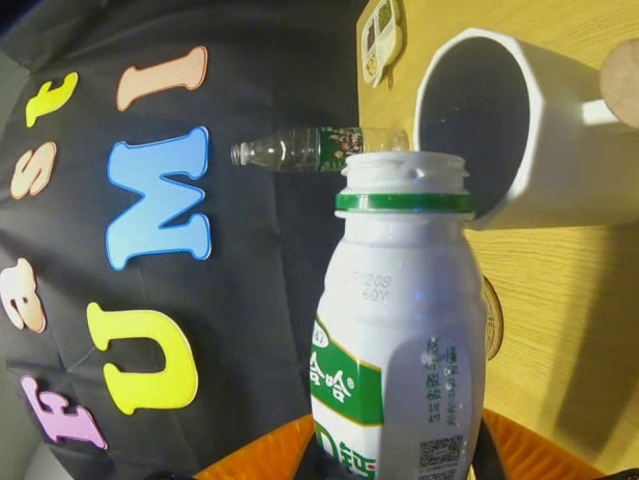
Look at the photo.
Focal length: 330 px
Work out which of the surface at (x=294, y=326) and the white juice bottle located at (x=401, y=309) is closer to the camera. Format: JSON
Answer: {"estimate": "white juice bottle located at (x=401, y=309)"}
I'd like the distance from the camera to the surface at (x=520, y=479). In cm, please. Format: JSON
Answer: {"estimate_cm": 5.9}
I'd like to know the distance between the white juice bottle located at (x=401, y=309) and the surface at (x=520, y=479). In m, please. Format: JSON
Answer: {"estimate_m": 0.073}
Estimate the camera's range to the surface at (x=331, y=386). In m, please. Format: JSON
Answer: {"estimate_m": 0.086}
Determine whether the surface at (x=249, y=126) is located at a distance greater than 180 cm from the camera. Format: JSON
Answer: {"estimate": false}
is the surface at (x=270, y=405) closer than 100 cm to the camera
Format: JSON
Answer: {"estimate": true}
